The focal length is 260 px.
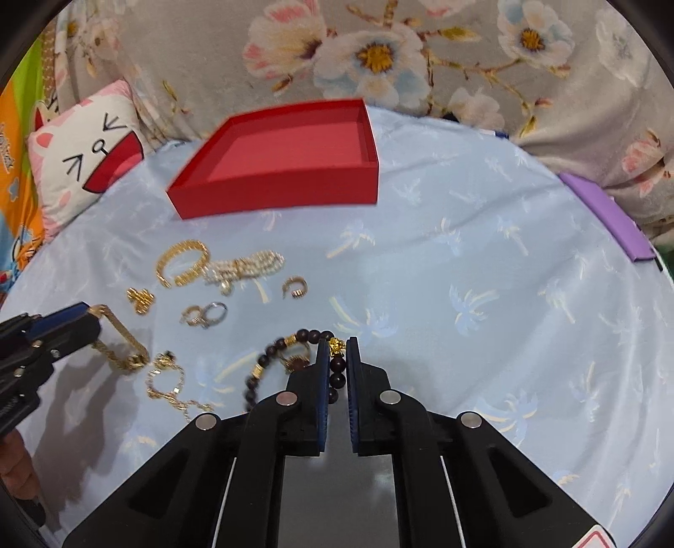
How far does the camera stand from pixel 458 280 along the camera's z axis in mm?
194

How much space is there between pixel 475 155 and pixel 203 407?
17.58 inches

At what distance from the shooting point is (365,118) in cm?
33.5

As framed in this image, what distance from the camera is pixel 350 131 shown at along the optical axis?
0.38m

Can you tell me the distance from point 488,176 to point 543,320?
0.24 m

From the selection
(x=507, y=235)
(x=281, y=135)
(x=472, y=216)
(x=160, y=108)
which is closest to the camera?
(x=507, y=235)

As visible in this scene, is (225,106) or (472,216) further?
(225,106)

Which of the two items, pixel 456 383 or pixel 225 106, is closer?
pixel 456 383

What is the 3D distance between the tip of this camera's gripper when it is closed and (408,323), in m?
0.06

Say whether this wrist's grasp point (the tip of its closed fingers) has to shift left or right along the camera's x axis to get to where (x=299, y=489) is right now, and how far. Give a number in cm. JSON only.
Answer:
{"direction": "left", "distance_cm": 2.2}

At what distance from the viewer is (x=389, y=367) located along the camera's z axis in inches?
5.96

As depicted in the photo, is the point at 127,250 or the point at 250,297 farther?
the point at 127,250

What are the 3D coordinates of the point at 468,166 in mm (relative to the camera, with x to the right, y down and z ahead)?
(186, -168, 314)

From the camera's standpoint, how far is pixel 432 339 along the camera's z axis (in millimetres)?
162

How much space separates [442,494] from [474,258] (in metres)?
0.21

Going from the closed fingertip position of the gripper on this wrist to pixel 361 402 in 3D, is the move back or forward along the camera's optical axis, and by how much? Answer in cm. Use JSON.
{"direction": "back", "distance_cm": 5.1}

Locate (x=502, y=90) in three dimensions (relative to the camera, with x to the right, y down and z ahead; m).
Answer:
(0.316, -0.371, 0.322)

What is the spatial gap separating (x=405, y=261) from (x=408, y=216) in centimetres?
6.7

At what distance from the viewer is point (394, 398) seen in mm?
78

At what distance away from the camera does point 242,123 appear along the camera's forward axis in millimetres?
387

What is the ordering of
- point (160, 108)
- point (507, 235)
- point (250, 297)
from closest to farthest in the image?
1. point (250, 297)
2. point (507, 235)
3. point (160, 108)

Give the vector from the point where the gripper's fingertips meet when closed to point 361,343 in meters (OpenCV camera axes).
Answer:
(0.013, 0.002, 0.034)

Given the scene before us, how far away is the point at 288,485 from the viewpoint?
10.5 cm

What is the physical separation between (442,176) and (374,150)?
0.371ft

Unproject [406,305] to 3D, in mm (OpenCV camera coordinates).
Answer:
(48, 16, 181)

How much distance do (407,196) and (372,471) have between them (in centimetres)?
26.6

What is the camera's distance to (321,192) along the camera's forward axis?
25.1cm
